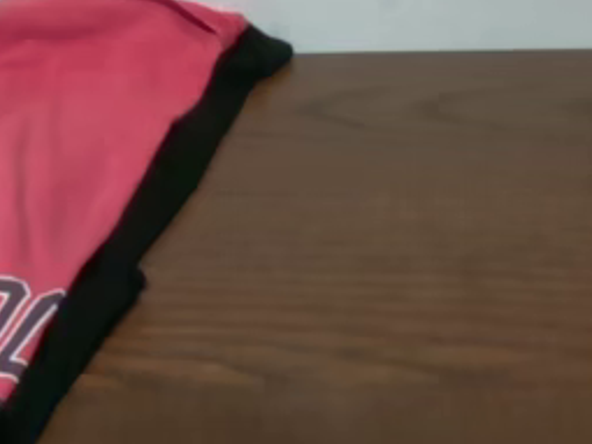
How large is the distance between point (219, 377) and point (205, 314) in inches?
1.60

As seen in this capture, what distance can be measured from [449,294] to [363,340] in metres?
0.052

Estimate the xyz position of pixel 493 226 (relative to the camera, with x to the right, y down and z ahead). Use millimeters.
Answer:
(109, 2, 408)

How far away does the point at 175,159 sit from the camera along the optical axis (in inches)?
18.66

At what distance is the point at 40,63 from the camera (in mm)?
536

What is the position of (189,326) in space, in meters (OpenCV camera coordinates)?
(-0.048, 0.048, 0.362)

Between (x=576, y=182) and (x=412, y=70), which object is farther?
(x=412, y=70)

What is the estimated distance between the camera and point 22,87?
1.712 feet

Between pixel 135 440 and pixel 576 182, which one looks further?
pixel 576 182

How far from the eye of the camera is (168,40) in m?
0.544

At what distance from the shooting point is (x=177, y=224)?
1.409 ft

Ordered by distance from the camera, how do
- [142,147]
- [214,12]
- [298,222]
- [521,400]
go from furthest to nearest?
[214,12] → [142,147] → [298,222] → [521,400]

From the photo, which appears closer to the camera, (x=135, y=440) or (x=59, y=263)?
(x=135, y=440)

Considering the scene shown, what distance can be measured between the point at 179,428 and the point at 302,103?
11.22 inches

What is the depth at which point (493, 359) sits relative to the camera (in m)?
0.331

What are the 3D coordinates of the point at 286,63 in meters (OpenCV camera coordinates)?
(-0.006, -0.126, 0.595)

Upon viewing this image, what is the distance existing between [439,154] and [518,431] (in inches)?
8.38

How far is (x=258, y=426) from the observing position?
1.022ft

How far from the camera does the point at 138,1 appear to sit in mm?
552

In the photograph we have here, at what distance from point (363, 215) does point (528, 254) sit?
94 mm

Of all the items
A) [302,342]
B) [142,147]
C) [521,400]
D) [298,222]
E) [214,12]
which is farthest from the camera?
[214,12]

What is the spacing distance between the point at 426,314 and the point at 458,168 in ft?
0.434

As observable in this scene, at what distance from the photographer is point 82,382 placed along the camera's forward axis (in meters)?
0.339
